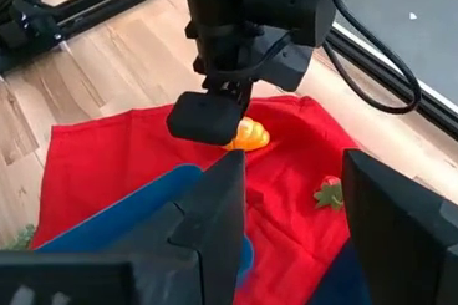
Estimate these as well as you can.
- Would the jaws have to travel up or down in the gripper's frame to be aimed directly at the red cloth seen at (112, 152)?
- Go down.
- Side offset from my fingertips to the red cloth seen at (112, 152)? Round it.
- Looks like 20cm to the left.
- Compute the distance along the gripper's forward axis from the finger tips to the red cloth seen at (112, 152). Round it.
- 36cm ahead.
